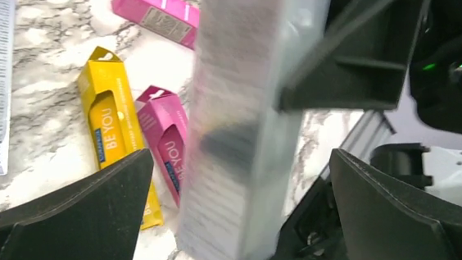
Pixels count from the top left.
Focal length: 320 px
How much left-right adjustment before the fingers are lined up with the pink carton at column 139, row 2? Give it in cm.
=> left by 12.1 centimetres
